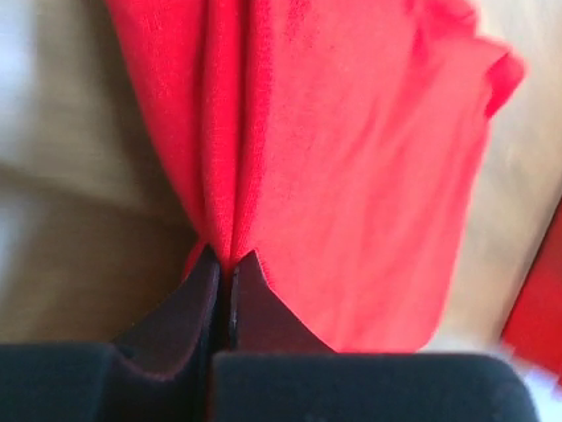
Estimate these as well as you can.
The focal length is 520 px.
Say the depth of the spot at (522, 58).
a. 384 mm
b. 842 mm
c. 1842 mm
d. 4033 mm
=> a
Q: distance between the spot at (191, 58) and the spot at (200, 257)?
a. 52 mm
b. 34 mm
c. 22 mm
=> a
Depth-wise, the spot at (466, 99) or the spot at (538, 249): which comes first?
a. the spot at (466, 99)
b. the spot at (538, 249)
=> a
Is distance camera to the spot at (147, 87) smaller than 60 mm?
a. No
b. Yes
=> a
